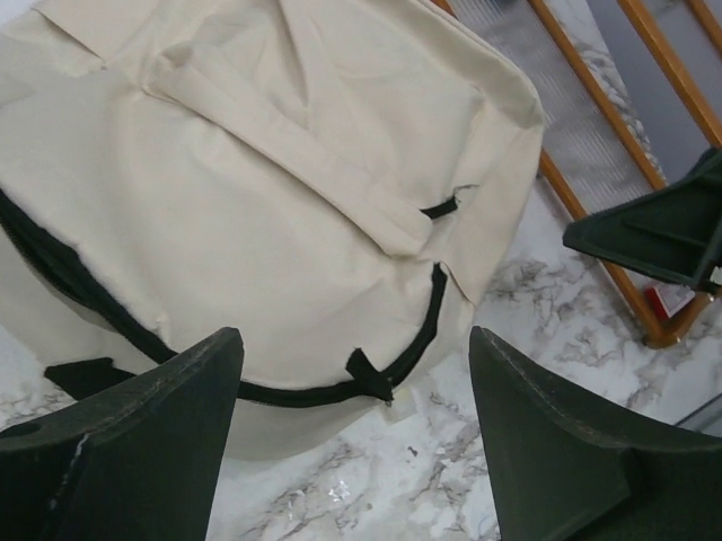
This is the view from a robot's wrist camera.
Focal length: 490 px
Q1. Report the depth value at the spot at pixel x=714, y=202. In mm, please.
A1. 280mm.

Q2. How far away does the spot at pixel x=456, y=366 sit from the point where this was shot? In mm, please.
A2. 422mm.

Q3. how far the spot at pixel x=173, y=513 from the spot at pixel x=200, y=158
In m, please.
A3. 0.239m.

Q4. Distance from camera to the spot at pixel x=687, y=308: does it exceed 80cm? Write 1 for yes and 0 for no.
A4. 0

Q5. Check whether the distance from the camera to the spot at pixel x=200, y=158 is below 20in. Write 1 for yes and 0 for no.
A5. 1

